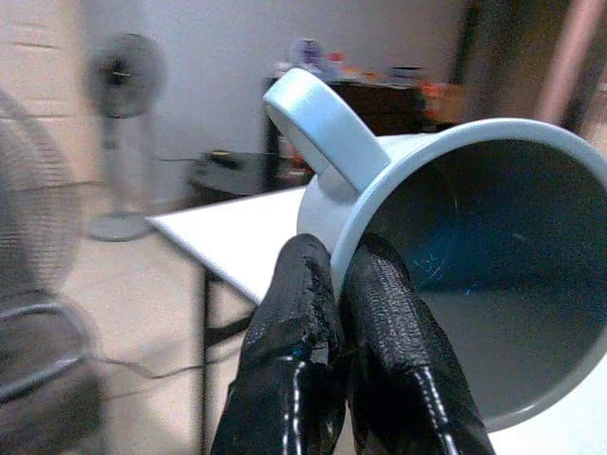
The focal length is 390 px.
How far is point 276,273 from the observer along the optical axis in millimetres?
75

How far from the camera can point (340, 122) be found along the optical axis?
83 mm

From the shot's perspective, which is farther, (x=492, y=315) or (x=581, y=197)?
(x=492, y=315)

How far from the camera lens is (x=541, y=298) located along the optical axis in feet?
0.38

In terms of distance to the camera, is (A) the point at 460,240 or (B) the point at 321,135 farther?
(A) the point at 460,240

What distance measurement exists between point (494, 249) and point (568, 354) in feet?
0.13

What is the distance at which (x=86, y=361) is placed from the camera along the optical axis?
65.5cm

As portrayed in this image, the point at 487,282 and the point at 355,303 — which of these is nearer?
the point at 355,303

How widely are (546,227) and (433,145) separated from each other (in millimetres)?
52

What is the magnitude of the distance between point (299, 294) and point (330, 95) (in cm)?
4.4

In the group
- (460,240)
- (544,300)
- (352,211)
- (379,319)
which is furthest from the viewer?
(460,240)

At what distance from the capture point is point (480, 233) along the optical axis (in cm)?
13.7

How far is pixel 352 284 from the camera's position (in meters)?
0.07

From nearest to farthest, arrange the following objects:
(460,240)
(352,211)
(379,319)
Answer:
(379,319) → (352,211) → (460,240)

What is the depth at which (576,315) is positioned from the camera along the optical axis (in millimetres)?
103

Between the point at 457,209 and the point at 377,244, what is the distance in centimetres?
7.4

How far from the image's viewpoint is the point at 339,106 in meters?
0.08

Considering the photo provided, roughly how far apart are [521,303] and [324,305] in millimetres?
87

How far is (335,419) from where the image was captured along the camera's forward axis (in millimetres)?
61

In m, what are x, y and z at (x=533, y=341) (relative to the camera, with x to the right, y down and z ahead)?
(0.066, 0.034, 0.111)

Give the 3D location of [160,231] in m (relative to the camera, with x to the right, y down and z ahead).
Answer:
(-0.204, 0.012, 0.545)

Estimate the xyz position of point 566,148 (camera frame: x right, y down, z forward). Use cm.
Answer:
(5.6, -1.6, 8.3)
